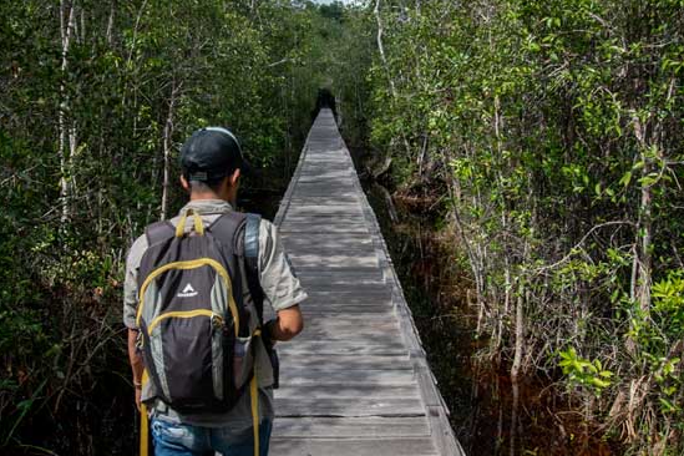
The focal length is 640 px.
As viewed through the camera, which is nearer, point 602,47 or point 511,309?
point 602,47

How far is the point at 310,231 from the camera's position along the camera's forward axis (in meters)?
9.58

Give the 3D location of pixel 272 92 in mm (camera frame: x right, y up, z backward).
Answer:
(-2004, 3911, -18307)

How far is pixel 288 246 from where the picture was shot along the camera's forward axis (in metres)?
8.65

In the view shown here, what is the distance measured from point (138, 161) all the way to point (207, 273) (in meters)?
6.46

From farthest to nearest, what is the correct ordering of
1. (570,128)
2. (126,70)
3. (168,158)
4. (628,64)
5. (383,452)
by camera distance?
(168,158), (126,70), (570,128), (628,64), (383,452)

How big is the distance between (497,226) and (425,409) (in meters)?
3.04

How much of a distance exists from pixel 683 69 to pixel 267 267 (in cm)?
394

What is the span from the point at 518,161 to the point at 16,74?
446 cm

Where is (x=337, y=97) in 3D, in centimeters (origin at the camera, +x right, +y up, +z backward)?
(-28, 785, -3818)

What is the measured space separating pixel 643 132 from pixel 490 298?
3.92 metres

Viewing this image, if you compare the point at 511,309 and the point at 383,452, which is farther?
the point at 511,309

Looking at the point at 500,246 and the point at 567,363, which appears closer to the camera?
the point at 567,363

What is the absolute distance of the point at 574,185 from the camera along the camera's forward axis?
5.05 m

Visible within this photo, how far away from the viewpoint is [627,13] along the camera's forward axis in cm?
475

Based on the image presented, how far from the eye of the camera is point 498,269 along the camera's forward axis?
7616mm

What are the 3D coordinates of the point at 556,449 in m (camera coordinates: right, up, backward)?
(1.84, -1.89, -5.48)

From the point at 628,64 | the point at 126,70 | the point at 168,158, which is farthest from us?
the point at 168,158

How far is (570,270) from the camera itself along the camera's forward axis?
16.6ft

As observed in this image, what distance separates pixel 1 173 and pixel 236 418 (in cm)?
273

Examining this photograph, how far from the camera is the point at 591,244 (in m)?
6.00

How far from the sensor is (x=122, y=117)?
22.9 ft

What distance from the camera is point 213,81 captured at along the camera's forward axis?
35.9ft
